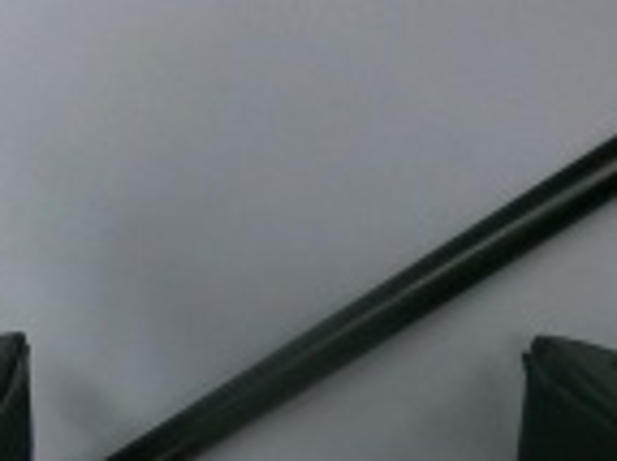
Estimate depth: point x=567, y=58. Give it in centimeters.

That's 10.9 centimeters.

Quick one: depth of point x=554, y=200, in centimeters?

Roughly 10.7 centimeters from the viewpoint.

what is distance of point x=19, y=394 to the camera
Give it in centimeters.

8.6 centimeters or so.

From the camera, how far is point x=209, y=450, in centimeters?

Approximately 11.1 centimeters.

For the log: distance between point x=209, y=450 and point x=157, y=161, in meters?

Looks like 0.036 meters.

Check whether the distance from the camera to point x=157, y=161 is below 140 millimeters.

yes

